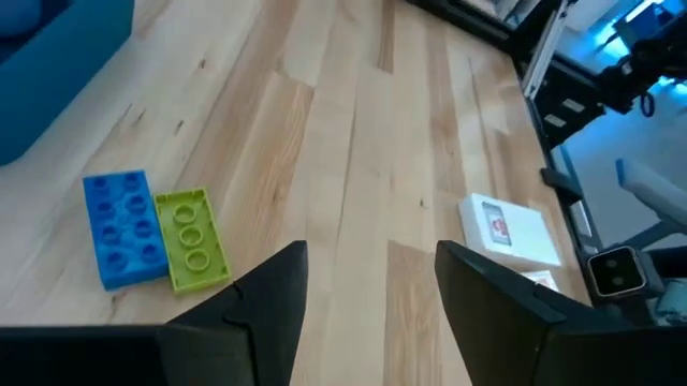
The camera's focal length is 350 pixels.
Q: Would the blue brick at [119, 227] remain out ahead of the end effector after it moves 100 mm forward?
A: No
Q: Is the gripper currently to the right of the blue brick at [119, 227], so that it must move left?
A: Yes
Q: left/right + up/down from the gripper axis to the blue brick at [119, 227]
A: Left 135 mm and down 26 mm
